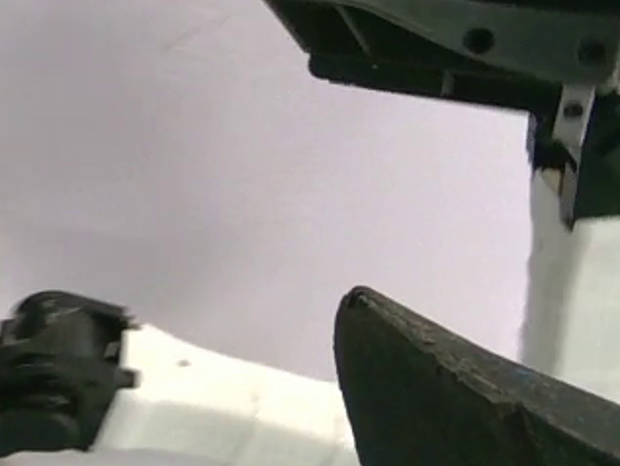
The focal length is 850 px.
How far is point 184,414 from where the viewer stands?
483 millimetres

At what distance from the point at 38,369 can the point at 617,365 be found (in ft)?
0.972

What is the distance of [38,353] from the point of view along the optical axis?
0.458 meters

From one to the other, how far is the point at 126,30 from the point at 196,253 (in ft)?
0.696

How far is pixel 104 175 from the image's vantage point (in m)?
0.750

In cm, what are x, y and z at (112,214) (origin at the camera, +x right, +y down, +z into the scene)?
(-18.0, -1.7, 76.1)

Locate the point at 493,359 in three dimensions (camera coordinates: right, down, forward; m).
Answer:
(0.022, 0.016, 0.116)

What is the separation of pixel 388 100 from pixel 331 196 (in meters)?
0.096

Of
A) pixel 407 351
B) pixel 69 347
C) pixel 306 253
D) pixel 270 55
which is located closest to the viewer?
pixel 407 351

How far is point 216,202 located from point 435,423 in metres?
0.667

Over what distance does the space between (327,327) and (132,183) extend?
0.227m

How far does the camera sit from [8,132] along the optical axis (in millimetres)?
725

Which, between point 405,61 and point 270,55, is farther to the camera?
point 270,55

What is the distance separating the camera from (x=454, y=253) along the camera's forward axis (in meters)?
0.812

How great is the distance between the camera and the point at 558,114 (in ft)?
1.003

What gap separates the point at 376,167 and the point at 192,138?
0.163 m

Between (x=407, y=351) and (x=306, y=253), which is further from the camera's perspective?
(x=306, y=253)

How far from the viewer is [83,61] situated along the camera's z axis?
0.717m

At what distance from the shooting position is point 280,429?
50.4cm

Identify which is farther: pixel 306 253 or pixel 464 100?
pixel 306 253

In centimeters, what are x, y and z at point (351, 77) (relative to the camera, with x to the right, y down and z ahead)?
(1.4, -5.7, 32.1)

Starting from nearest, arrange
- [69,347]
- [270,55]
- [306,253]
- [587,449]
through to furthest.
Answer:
[587,449]
[69,347]
[270,55]
[306,253]

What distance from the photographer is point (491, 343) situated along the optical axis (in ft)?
2.770
